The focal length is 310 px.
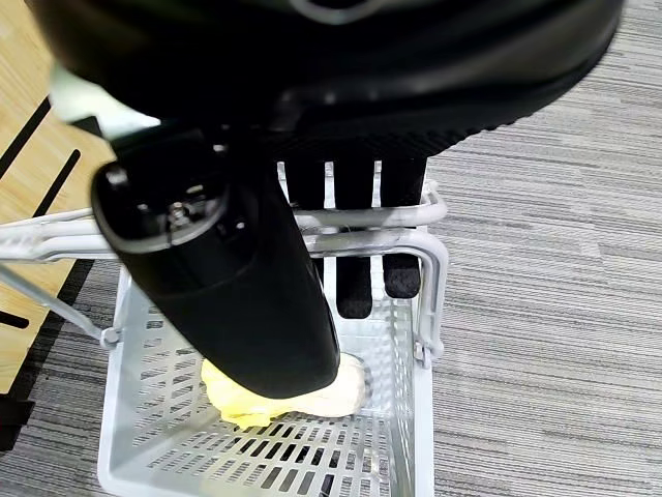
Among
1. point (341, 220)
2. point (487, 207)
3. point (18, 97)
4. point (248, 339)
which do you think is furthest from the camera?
point (487, 207)

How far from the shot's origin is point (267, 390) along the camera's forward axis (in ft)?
0.323

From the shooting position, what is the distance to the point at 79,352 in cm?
62.5

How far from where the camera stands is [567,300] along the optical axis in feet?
2.151

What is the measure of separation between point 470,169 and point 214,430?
81.1 cm

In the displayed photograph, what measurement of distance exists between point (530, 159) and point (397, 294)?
91.3cm

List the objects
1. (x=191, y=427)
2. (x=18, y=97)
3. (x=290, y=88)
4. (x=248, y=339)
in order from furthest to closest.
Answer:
(x=18, y=97) → (x=191, y=427) → (x=248, y=339) → (x=290, y=88)

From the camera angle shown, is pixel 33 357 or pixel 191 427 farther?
pixel 33 357

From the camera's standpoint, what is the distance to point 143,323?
1.016 ft

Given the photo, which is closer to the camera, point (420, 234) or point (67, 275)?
point (420, 234)

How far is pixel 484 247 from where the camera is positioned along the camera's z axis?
0.717m

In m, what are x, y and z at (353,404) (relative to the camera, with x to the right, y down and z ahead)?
(0.028, 0.178, 0.380)

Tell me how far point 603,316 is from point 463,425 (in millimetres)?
378

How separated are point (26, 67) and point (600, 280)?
1.141 meters

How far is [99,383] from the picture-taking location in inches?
23.57

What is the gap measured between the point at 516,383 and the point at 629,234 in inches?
18.88

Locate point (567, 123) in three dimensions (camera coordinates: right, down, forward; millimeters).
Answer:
(684, -386, 901)

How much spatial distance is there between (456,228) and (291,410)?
0.563m

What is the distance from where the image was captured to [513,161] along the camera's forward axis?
0.838 meters

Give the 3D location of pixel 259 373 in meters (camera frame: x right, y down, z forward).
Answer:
(-0.019, 0.031, 0.085)

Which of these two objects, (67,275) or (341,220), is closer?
(341,220)

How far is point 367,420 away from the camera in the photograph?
1.272 feet

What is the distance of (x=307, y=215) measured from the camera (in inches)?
4.46
